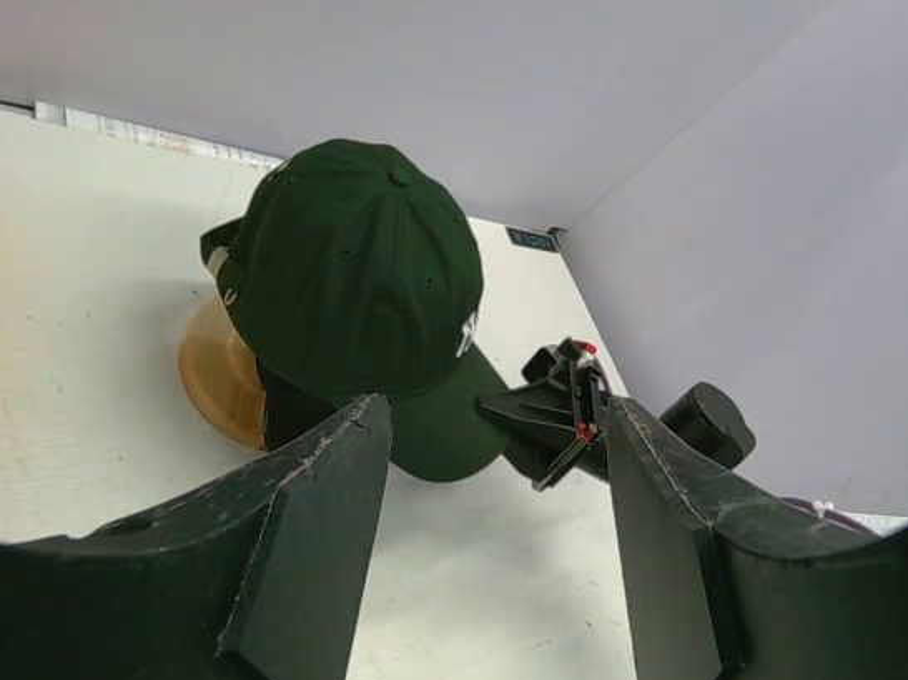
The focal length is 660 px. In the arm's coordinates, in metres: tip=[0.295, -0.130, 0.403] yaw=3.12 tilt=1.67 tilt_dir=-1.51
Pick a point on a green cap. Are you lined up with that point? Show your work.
Green cap: pixel (350, 276)
Spot straight below the gripper: below the picture
Error right in the picture: about 0.008 m
Error up in the picture: about 0.219 m
Picture right, in the arm's axes = (cos(yaw), sin(yaw)) = (cos(3.12), sin(3.12)) = (-1.000, 0.022)
Picture up, in the arm's axes = (-sin(yaw), cos(yaw)) = (-0.022, -1.000)
Move = error right * picture right + error up * picture up = 0.008 * (-1.000, 0.022) + 0.219 * (-0.022, -1.000) = (-0.013, -0.219) m
Goal = tip + move = (0.295, -0.130) + (-0.013, -0.219) = (0.282, -0.349) m
Distance to move = sqrt((-0.013)^2 + (-0.219)^2) = 0.219 m
Lined up (within 0.02 m)? 0.219 >= 0.02, so no
